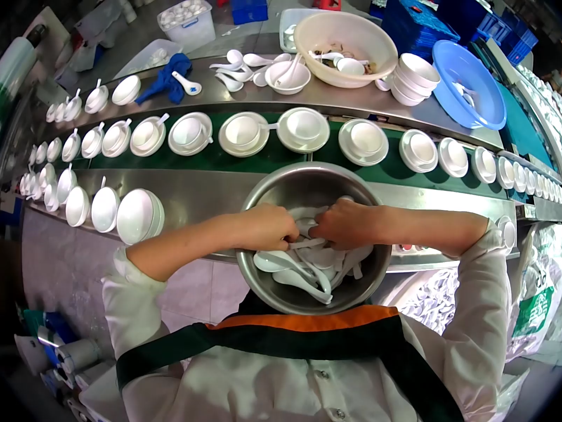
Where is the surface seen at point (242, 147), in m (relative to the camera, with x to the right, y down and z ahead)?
(-0.086, -0.141, 0.460)

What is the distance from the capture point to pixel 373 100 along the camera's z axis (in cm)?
49.2

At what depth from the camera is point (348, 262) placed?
36.2 centimetres

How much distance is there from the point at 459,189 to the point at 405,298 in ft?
1.21

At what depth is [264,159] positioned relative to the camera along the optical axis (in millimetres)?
548

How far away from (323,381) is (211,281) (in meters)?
1.27

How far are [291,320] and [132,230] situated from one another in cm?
36.5

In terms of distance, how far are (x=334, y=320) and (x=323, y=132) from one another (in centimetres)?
37.8

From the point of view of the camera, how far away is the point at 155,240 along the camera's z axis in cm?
25.5

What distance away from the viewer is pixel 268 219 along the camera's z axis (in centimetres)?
28.6

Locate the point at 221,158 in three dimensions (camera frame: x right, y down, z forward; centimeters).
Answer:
(-15.5, -13.5, 53.8)

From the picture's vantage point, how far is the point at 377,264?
333 mm

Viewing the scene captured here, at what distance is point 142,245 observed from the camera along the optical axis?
9.89 inches

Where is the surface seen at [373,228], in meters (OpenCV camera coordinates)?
(0.119, 0.023, 0.261)

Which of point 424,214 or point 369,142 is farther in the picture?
point 369,142

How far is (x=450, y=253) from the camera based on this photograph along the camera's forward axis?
0.783 feet

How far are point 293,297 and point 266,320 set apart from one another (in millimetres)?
108

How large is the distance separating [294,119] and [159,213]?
365 mm

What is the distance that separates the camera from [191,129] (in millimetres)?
502
